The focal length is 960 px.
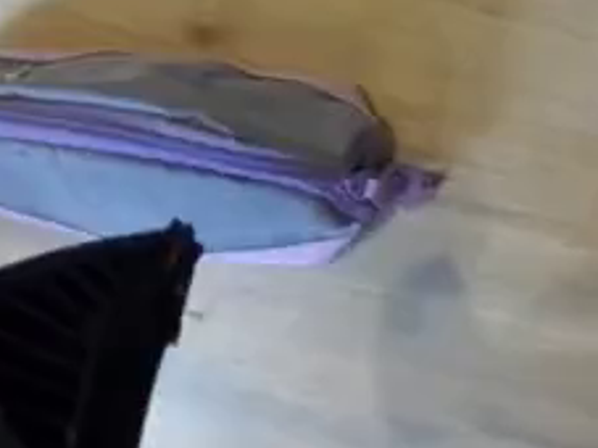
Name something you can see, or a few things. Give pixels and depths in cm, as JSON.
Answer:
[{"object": "bag", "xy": [119, 156], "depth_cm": 37.7}]

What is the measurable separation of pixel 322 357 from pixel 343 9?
161mm

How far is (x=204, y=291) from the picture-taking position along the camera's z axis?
454mm

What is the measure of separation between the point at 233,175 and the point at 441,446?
6.07 inches

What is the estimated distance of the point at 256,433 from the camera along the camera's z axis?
1.456 feet

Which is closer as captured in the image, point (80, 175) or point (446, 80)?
point (80, 175)

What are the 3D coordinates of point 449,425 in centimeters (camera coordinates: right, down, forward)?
(6.6, 8.8, 42.2)

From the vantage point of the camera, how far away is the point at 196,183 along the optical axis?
0.377 meters

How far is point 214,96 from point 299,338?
12.0 cm

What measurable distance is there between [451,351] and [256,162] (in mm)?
128

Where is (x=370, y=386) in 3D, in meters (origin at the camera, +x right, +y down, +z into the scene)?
(0.032, 0.072, 0.432)

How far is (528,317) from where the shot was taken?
41.6 cm

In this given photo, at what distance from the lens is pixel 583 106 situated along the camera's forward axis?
0.417 meters

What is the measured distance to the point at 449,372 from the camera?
0.424 m

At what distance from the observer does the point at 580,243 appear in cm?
41.3

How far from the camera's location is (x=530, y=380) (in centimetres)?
41.4

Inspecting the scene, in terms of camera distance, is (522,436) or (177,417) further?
(177,417)
